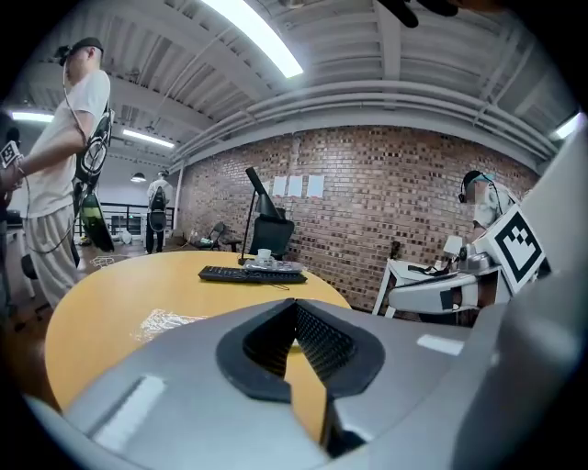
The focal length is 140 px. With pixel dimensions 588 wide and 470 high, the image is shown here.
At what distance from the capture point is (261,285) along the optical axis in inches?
20.52

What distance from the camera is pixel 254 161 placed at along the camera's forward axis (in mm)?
2210

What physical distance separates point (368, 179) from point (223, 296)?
68.33 inches

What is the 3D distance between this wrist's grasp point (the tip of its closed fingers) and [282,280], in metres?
0.478

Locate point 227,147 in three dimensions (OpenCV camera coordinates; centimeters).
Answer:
(-142.6, -187.5, 257.1)

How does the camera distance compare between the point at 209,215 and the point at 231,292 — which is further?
the point at 209,215

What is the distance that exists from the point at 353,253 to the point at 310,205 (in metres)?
0.805

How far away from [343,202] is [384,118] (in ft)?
4.194

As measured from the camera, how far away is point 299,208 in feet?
6.065

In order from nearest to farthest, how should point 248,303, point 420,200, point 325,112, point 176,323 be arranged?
point 176,323, point 248,303, point 420,200, point 325,112

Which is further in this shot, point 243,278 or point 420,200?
point 420,200

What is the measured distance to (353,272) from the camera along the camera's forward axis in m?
1.545

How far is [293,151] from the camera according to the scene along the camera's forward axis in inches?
73.61

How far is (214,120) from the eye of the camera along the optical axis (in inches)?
88.30

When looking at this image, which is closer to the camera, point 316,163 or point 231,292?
point 231,292

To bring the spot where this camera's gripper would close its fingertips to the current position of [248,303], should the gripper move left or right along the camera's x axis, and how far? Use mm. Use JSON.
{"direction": "left", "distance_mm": 147}

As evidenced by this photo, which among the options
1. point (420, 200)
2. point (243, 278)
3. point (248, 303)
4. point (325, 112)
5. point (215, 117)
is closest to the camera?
point (248, 303)

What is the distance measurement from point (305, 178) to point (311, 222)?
60.9 centimetres

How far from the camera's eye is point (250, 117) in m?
1.736

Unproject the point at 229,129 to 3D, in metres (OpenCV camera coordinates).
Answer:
(-1.217, -1.980, 2.149)

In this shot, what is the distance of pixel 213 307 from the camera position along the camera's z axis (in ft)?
1.114

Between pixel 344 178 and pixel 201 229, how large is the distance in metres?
3.223

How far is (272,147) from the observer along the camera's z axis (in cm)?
204.2

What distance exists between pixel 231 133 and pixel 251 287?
132.42 inches

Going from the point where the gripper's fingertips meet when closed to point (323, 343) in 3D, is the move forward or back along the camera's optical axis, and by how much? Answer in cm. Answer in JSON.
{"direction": "back", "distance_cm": 4.1}

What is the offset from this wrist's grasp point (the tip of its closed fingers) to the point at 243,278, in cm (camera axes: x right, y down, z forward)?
(-20.1, 12.3, 39.5)

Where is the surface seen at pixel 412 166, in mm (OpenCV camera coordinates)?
(1368, -761, 1195)
